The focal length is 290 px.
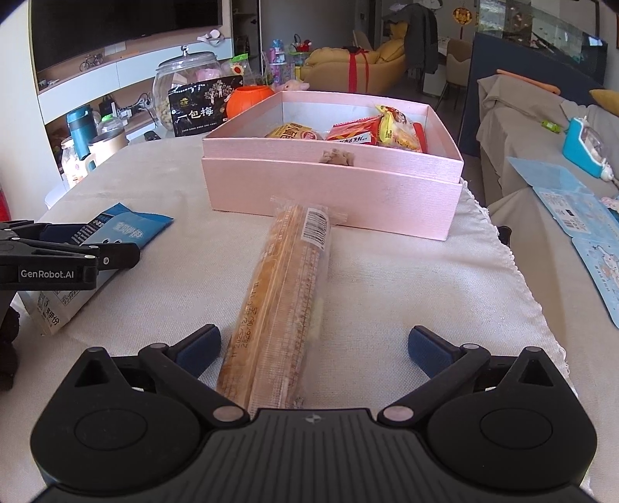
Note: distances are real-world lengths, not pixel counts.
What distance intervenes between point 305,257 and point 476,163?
1.88 m

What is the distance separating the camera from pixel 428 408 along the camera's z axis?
0.188ft

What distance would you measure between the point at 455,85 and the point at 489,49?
4.467 feet

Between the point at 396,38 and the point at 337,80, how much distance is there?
58.6 centimetres

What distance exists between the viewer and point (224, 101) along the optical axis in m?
0.75

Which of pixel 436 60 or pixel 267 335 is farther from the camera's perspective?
pixel 436 60

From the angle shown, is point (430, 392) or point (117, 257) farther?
point (117, 257)

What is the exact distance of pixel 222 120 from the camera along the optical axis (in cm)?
77.1

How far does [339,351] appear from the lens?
142mm

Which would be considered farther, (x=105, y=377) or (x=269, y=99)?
(x=269, y=99)

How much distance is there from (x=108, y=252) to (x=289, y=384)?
0.502ft

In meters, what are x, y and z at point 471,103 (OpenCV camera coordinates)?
(1.021, -1.020, 1.470)

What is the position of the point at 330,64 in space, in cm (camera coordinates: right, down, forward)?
(10.7, -123.0, 150.5)

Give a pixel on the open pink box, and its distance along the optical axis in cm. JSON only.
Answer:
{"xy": [329, 185], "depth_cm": 19.8}

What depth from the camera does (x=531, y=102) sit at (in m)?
1.06

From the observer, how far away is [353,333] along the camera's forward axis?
150 mm

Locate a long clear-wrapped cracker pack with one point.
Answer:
(286, 293)

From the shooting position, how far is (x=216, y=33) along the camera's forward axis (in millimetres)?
1732

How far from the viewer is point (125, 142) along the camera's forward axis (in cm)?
47.0
